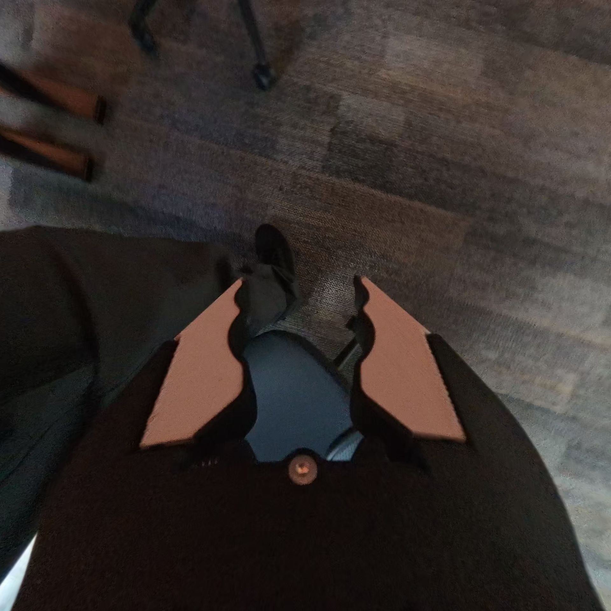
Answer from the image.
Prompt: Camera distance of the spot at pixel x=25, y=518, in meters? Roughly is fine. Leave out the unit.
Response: 0.17

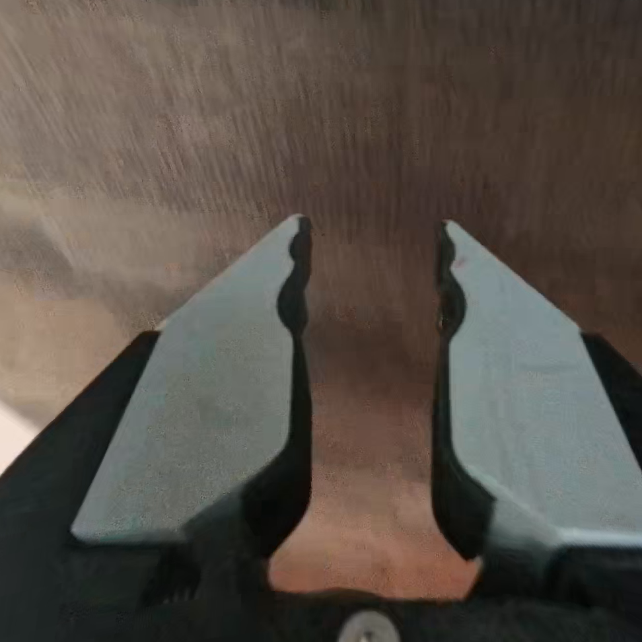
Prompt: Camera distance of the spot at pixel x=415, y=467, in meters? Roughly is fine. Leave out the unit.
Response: 1.20

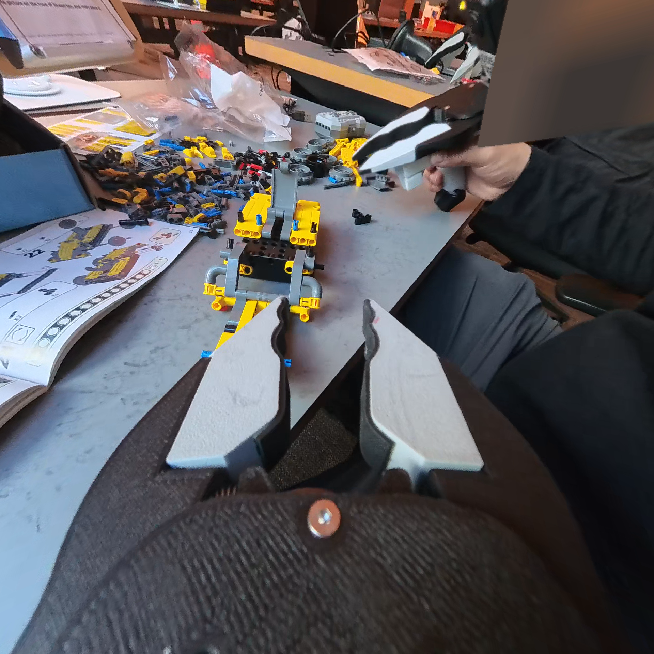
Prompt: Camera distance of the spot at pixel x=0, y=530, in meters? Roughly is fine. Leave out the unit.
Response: 0.12

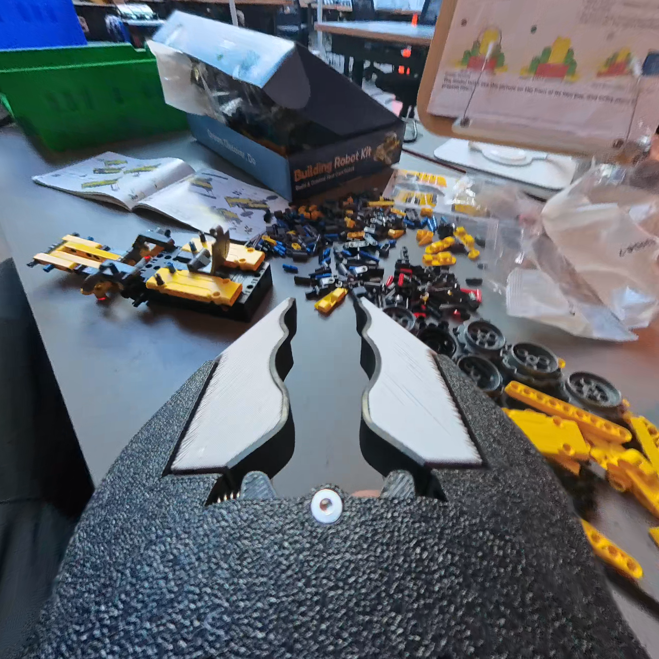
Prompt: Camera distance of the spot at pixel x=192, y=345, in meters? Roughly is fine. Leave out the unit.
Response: 0.23

